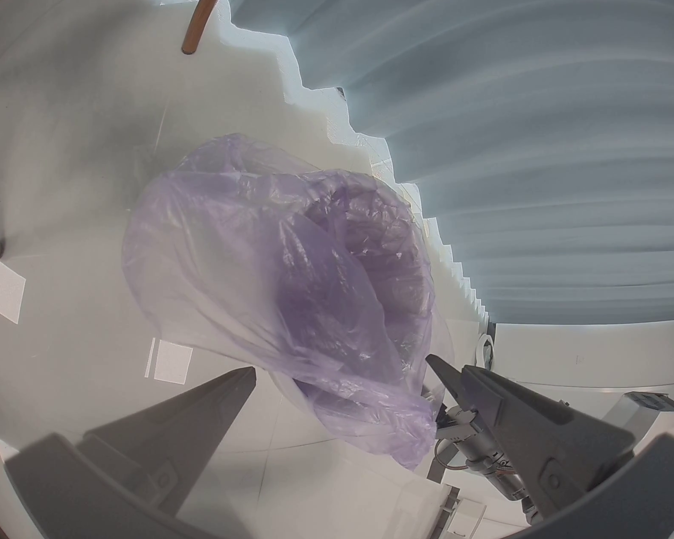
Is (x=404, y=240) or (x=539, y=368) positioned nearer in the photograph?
(x=404, y=240)

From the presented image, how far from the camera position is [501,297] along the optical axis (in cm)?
125.7

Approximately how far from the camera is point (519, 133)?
35.0 centimetres

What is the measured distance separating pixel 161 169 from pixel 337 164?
14.55 inches

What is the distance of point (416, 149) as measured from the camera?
20.87 inches

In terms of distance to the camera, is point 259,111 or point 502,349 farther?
point 502,349

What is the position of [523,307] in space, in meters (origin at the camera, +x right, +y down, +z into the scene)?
(1.358, 0.292, 1.277)

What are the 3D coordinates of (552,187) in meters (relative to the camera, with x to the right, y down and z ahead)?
(0.603, -0.230, 0.430)

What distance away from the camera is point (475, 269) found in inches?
40.73

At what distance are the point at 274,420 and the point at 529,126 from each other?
2.674ft

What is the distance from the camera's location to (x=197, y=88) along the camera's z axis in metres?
0.271

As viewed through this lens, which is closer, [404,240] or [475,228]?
[404,240]

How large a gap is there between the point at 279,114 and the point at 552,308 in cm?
187.5

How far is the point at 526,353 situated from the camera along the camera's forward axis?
152.1 cm

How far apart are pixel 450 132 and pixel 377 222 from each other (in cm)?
42.3

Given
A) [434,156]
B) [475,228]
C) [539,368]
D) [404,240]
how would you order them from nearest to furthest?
1. [404,240]
2. [434,156]
3. [475,228]
4. [539,368]

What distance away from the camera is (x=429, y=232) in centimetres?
85.7

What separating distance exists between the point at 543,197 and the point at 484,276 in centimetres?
70.1

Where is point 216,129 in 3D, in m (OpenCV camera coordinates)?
(-0.204, -0.230, 0.305)

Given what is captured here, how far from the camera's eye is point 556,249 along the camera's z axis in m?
0.642

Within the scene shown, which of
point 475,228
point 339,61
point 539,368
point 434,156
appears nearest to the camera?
point 339,61

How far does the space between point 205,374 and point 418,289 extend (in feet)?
1.082

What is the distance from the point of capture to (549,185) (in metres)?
0.432
